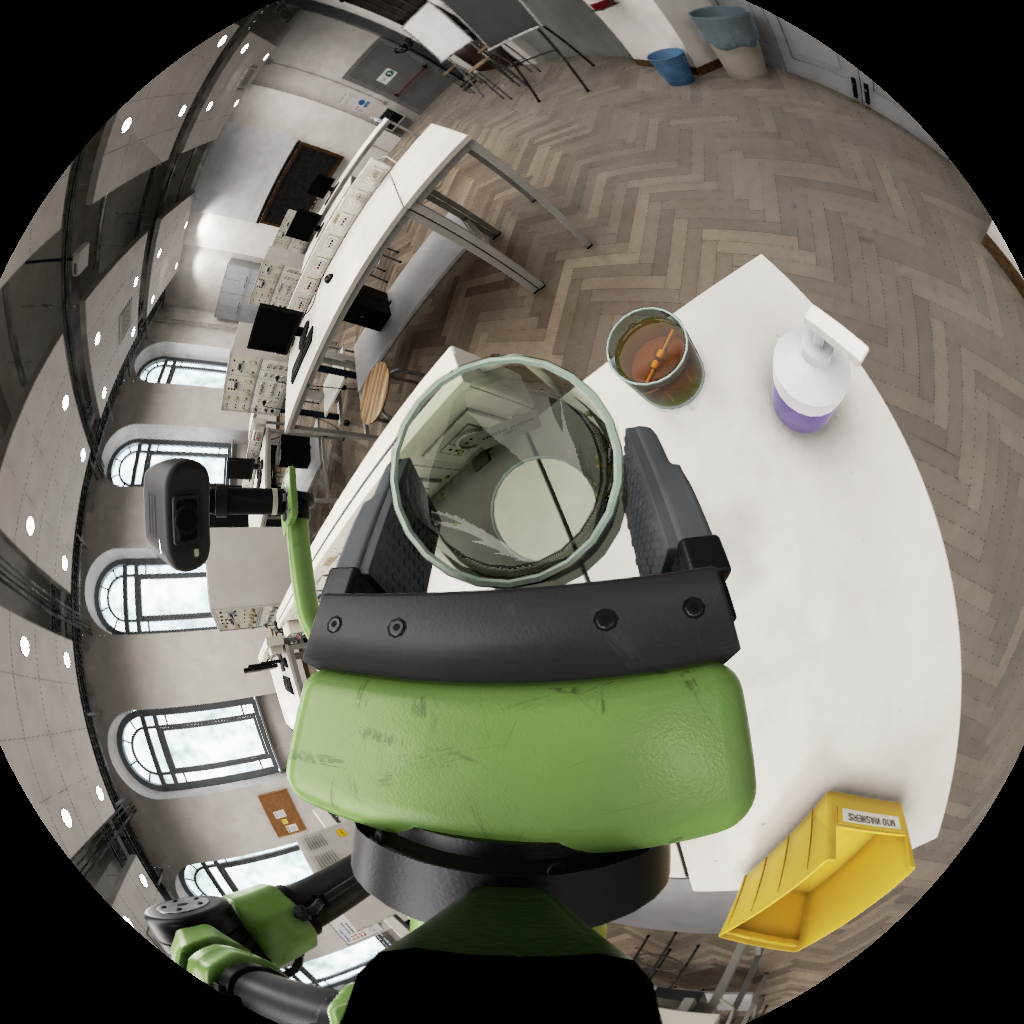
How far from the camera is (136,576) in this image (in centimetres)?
343.7

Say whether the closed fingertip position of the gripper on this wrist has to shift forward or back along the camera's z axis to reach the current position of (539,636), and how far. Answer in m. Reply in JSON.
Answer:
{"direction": "back", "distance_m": 0.070}

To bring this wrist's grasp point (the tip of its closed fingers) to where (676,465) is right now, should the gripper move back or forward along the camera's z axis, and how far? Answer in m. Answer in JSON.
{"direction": "back", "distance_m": 0.037}

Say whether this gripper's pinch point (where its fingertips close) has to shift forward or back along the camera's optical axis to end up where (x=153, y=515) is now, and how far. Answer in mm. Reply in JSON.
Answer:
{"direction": "forward", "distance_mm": 31}

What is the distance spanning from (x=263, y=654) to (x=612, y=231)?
4.029 m

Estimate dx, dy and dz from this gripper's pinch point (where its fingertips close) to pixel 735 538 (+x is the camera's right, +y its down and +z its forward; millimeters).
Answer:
(239, 42, 182)

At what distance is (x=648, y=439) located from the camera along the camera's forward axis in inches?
4.04

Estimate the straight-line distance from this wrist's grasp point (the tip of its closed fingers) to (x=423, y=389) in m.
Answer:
0.364

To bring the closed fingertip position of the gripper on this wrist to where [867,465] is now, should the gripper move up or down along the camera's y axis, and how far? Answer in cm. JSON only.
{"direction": "up", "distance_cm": 3.5}

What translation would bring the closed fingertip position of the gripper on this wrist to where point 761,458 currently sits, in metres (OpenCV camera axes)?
(0.263, -0.045, 0.161)

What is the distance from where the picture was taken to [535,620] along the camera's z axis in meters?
0.063

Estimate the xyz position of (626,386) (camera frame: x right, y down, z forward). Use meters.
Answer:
(0.147, -0.161, 0.398)

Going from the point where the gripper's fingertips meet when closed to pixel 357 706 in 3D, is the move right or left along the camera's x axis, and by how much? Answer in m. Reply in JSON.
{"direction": "left", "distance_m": 0.035}

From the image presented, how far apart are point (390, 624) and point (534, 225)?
2.406m

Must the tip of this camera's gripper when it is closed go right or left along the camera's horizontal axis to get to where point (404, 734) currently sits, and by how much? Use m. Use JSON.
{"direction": "left", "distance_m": 0.023}

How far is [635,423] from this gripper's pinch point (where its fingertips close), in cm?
31.7

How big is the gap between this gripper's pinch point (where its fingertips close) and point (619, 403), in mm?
331

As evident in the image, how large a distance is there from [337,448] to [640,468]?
4018 mm

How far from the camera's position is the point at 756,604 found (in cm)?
29.3

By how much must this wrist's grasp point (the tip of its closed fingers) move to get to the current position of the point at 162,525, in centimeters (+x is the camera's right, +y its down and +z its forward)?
(-27.0, 2.3, 2.9)
